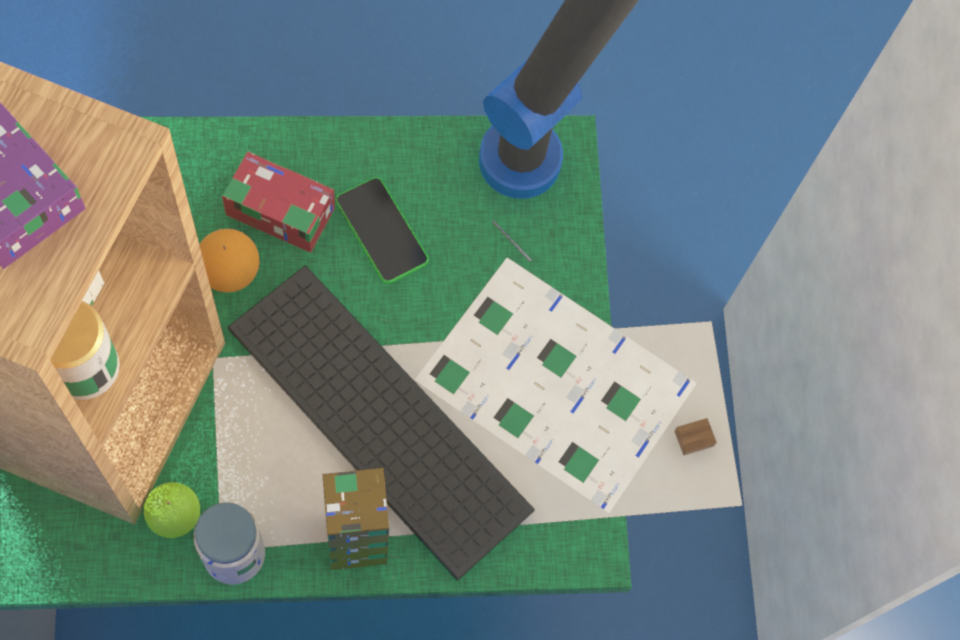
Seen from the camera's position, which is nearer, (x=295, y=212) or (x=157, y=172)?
(x=157, y=172)

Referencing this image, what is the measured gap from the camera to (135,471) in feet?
6.002

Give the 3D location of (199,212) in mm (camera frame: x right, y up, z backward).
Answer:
(-369, 141, -1975)

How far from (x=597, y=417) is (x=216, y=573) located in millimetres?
514

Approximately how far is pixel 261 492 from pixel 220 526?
0.149 m

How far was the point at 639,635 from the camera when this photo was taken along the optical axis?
2.602 meters

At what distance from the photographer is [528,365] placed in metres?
1.931

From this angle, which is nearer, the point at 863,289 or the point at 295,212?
the point at 295,212

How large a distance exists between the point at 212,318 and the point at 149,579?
1.056 ft

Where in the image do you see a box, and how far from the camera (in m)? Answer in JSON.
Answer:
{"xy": [278, 202], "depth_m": 1.923}

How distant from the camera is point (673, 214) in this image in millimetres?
2893

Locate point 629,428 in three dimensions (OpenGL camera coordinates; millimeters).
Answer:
(190, -138, -1910)

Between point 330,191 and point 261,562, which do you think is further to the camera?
point 330,191

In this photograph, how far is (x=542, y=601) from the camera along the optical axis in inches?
102.79

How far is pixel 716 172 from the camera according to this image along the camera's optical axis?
2.931 m

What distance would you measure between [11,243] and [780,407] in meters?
1.484

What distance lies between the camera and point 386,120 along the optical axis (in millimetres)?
2042

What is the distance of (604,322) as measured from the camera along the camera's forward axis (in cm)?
195.9
